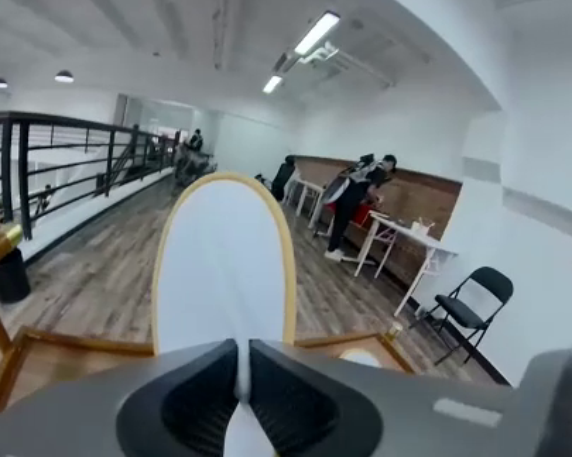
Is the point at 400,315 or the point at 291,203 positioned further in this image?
the point at 291,203

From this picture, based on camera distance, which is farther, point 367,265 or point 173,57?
point 173,57

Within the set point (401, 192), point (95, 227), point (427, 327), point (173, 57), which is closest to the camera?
point (95, 227)

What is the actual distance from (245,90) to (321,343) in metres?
6.307

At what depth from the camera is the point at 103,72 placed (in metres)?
3.896

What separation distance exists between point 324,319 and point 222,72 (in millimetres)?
6273

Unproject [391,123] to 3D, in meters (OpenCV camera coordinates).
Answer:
(1.647, -1.578, 3.015)

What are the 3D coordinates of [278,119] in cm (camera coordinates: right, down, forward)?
(-11.1, -301.3, 555.3)

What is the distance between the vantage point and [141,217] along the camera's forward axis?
210.5 cm

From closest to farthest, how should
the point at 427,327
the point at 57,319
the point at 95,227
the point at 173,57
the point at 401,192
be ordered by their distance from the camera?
the point at 57,319 → the point at 95,227 → the point at 427,327 → the point at 401,192 → the point at 173,57

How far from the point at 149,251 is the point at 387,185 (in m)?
3.169

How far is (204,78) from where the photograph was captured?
484.9 centimetres

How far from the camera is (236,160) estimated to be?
18.329ft

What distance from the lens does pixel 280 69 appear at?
364.4 cm

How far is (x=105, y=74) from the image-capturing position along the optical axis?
12.900ft

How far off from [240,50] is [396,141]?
391.2 cm

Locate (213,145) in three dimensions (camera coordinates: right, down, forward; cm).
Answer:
(-189.4, -229.7, 536.9)

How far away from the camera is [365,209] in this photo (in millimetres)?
2504

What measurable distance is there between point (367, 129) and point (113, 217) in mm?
4015

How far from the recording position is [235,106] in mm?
5244

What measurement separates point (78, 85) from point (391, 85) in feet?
26.165

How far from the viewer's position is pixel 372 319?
1.722 metres

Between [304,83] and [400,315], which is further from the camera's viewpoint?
[304,83]
